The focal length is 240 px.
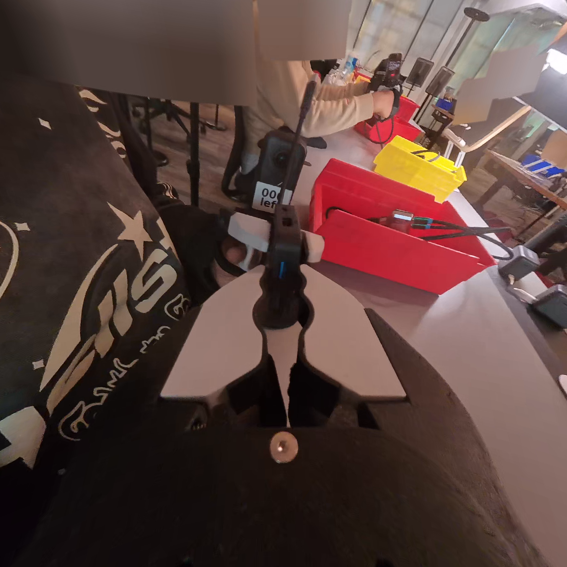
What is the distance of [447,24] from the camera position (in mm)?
4578

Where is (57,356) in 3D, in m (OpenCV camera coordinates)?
(-0.165, 0.054, 0.174)

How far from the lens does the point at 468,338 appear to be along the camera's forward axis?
0.401 m

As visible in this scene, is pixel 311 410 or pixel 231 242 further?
pixel 311 410

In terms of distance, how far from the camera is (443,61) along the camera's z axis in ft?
15.806

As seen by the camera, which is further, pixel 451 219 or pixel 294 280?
pixel 451 219

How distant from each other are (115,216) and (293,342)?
9.06 inches

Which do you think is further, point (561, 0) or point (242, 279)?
point (561, 0)

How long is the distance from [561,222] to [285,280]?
94.7 cm

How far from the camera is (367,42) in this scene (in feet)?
16.253

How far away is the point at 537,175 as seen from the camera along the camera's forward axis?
6.876 feet

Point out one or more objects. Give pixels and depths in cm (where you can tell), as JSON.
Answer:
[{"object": "red bin", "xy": [383, 254], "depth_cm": 39.3}, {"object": "dark printed shirt", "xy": [92, 245], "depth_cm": 19.7}, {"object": "yellow bin", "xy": [420, 165], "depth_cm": 80.2}, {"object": "thin cable", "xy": [299, 128]}, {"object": "grey table", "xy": [460, 383], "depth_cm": 33.3}]

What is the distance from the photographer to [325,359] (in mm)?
74

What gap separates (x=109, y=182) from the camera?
21.9 cm

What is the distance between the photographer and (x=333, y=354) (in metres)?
0.075

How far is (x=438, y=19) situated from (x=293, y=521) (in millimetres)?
7449

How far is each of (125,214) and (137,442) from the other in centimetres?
23.1

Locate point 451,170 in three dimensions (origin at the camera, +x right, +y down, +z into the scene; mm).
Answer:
(652, -437, 921)
